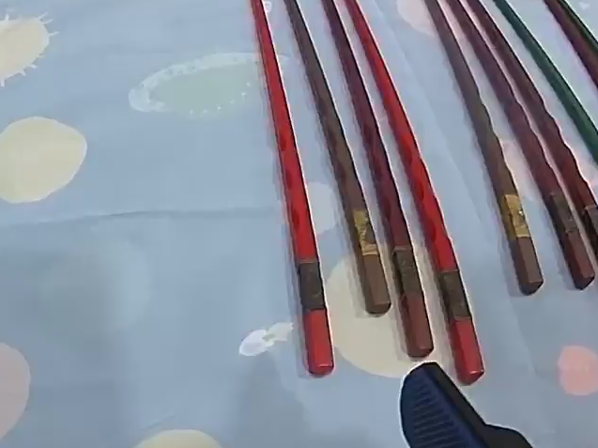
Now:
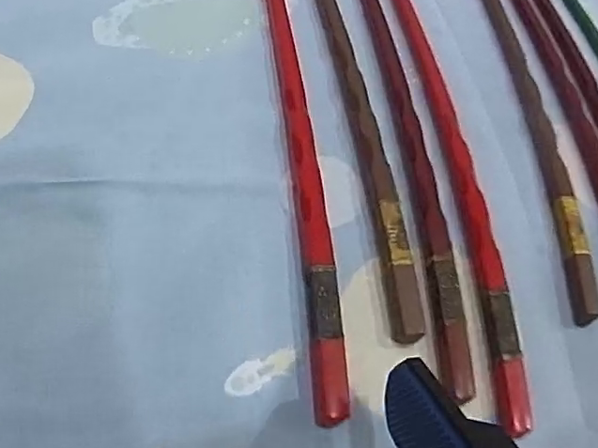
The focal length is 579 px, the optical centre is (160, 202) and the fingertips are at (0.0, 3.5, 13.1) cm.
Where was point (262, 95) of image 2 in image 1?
[262, 140]
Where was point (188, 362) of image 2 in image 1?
[211, 336]
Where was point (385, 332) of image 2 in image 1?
[361, 307]
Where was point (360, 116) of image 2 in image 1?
[337, 149]
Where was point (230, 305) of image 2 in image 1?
[242, 293]
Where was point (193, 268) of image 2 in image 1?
[213, 269]
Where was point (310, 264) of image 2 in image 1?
[299, 259]
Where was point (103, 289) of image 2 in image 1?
[146, 289]
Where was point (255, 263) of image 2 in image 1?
[259, 262]
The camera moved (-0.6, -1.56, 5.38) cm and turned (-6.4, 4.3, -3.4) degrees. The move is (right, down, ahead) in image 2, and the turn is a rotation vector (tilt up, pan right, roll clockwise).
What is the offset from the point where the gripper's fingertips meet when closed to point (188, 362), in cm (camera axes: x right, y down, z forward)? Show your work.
In image 1: (211, 336)
Lens distortion: small
Without the rotation = (211, 336) rotated by (6.4, -4.3, 3.4) degrees = (161, 270)
Parallax in y = 270 - 362 = -92 px
Pixels from centre = 270 - 202 = 68 px
Depth = (focal length · move down - pixels from centre · move ahead) / parallax = (579 · (-1.56) - 68 · 5.38) / (-92) = (-903.24 - 365.84) / (-92) = -1269.08 / (-92) = 13.8 cm
Right of the camera = (x - centre x) · depth / focal length = (188 - 160) · 13.8 / 579 = 0.7 cm
Down from the camera = (y - centre y) · depth / focal length = (362 - 202) · 13.8 / 579 = 3.8 cm
Offset = (right, down, depth) - fingertips = (0.7, 3.8, 13.8) - (0.0, 3.5, 13.1) = (0.7, 0.3, 0.7) cm
Would the fingertips close on that exact spot? maybe
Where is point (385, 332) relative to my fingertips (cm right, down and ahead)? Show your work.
In image 1: (361, 307)
Lens distortion: large, but it has little effect on this depth
Without the rotation = (361, 307) rotated by (6.4, -4.3, 3.4) degrees = (307, 250)
Parallax in y = 250 - 332 = -82 px
Pixels from centre = 250 - 202 = 48 px
Depth = (focal length · move down - pixels from centre · move ahead) / parallax = (579 · (-1.56) - 48 · 5.38) / (-82) = (-903.24 - 258.24) / (-82) = -1161.48 / (-82) = 14.2 cm
Right of the camera ≈ 5.9 cm
Down from the camera ≈ 3.4 cm
Offset = (right, down, depth) - fingertips = (5.9, 3.4, 14.2) - (0.0, 3.5, 13.1) = (5.9, -0.1, 1.1) cm
Would the fingertips close on that exact spot? no
